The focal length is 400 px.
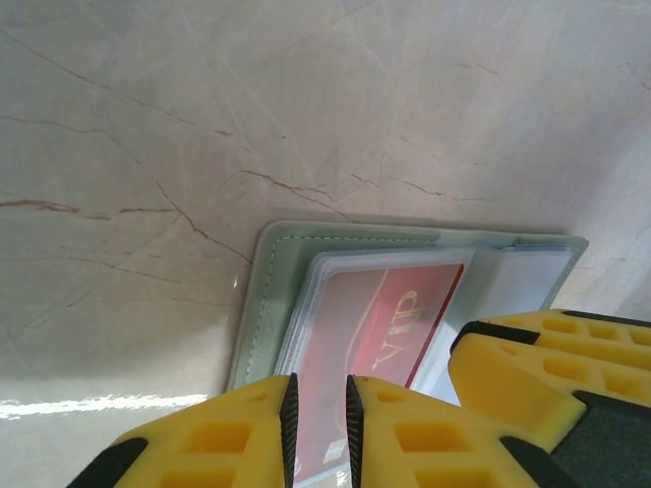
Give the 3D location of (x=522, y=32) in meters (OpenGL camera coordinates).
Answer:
(0.052, 0.055, -0.102)

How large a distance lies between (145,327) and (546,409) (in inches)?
3.72

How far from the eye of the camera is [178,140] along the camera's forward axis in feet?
0.235

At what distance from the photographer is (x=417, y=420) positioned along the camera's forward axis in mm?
69

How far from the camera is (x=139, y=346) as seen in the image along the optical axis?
0.089 metres

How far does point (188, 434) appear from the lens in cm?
6.4

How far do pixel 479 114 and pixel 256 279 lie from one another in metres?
0.075

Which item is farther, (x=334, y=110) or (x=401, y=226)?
(x=401, y=226)

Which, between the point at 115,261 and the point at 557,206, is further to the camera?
the point at 557,206

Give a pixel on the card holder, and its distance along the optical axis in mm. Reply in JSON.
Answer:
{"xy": [261, 306], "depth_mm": 101}

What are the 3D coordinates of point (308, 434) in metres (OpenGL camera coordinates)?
(-0.004, -0.061, -0.128)

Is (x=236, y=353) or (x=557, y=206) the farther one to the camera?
(x=557, y=206)

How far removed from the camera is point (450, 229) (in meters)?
0.128

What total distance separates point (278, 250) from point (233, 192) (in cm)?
1.9

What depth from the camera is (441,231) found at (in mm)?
125

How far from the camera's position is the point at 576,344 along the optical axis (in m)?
0.117

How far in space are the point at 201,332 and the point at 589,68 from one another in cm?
14.0

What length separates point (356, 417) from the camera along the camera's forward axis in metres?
0.075
